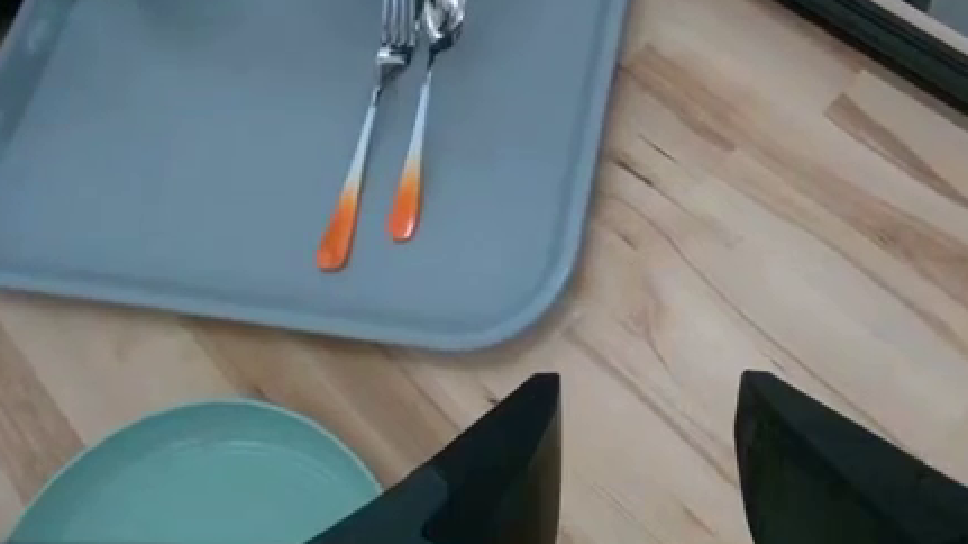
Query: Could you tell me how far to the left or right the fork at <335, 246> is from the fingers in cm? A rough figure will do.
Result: 16 centimeters to the left.
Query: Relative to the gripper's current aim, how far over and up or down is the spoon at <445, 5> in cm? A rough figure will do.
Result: 10 centimeters to the left, 6 centimeters up.
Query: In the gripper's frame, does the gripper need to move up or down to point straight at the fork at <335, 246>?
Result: Down.
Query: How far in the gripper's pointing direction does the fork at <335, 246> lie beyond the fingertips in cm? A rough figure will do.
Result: 33 centimeters.
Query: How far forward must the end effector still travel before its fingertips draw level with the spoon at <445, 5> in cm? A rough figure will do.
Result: 43 centimeters.
